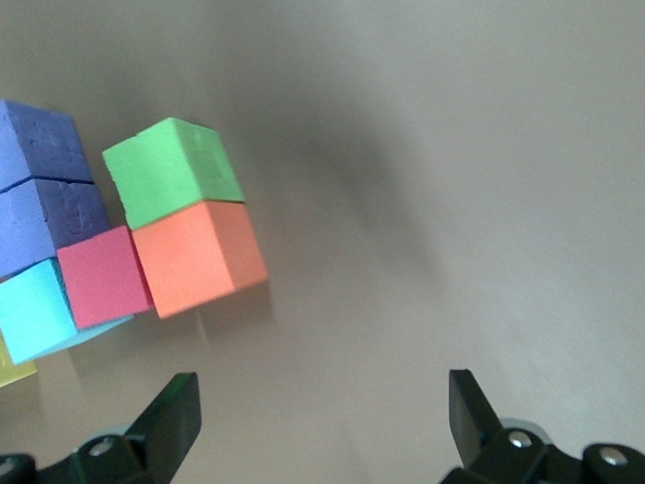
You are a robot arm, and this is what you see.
> Before approaching the green block near column 171, row 166, how far must I move horizontally and vertically to be lined up?
(A) 4.3 inches left, 3.3 inches down
(B) 4.3 inches right, 3.3 inches up
(C) 4.3 inches left, 3.3 inches up
(D) 4.3 inches right, 3.3 inches down
(C)
> Is the gripper more to the left than the pink block near column 103, row 273 is?
(A) No
(B) Yes
(A)
> So if I just push forward from here, do I pass within 2 inches of the orange block near column 200, row 256?
(A) Yes
(B) No
(B)
